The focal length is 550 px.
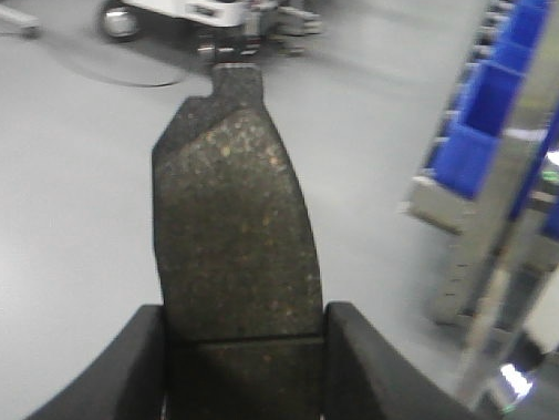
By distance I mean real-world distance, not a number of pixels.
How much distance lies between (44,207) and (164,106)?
0.657 meters

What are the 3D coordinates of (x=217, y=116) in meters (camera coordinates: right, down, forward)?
(-0.013, -0.020, 0.116)

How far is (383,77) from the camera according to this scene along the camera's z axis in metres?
2.382

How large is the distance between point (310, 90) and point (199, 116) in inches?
86.12

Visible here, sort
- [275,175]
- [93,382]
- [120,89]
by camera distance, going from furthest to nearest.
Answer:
[120,89]
[275,175]
[93,382]

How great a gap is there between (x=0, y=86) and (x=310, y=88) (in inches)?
48.71

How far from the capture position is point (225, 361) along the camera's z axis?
116mm

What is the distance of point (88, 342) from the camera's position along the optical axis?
1.263 m

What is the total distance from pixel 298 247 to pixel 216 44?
220.4 centimetres

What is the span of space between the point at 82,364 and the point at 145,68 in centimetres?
141.9

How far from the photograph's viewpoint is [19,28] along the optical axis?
2400 mm

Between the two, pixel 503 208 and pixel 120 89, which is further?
pixel 120 89

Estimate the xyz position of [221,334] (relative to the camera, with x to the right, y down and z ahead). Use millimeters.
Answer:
(-12, 26, 115)

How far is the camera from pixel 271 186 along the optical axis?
11.4cm

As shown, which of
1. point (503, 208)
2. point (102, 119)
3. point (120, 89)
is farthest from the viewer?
point (120, 89)

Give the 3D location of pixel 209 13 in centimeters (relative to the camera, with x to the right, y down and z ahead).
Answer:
(-26.9, -75.5, 208.1)

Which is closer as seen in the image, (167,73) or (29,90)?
(29,90)

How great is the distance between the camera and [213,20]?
209.1 cm

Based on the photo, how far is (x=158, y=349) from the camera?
110 mm

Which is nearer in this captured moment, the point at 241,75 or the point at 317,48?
the point at 241,75

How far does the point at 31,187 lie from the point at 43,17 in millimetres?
1315

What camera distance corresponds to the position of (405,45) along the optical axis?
2.635 metres

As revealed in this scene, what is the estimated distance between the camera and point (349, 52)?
2534 millimetres
